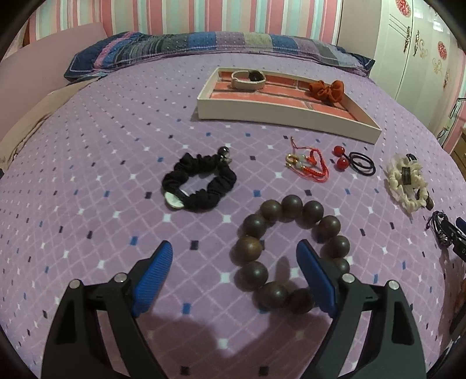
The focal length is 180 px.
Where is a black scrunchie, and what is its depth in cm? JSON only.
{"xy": [203, 200], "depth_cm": 15.3}
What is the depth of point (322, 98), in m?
0.353
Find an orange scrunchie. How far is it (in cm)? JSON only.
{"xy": [324, 92], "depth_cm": 34.0}
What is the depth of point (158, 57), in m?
0.767
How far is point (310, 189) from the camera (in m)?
0.176
